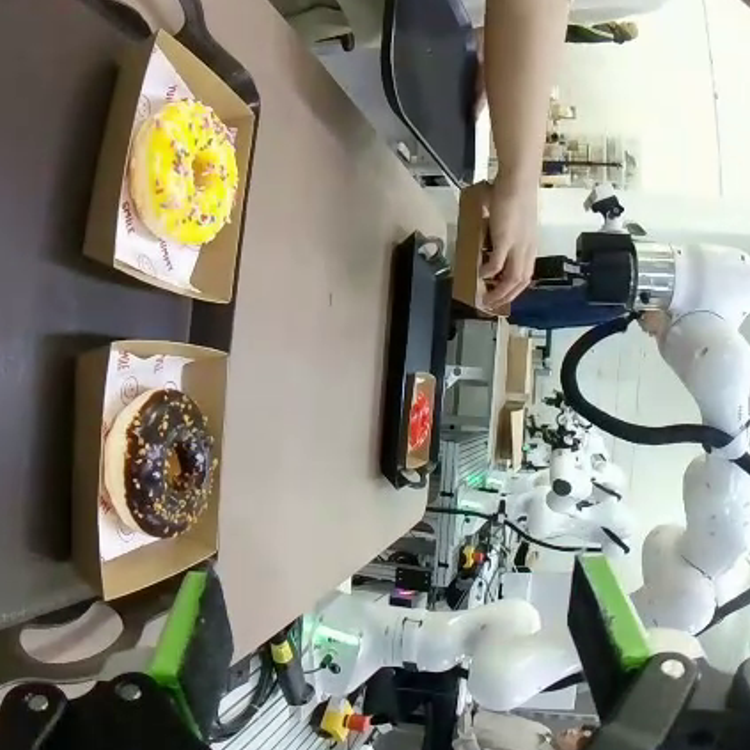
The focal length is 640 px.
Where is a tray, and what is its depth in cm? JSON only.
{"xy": [419, 273], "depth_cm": 98.7}
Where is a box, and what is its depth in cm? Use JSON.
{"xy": [215, 273], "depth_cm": 42.7}
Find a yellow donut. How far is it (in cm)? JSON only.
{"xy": [183, 155], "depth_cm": 35.7}
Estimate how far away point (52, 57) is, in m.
0.285
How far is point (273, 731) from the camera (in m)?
0.918
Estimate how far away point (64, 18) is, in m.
0.286
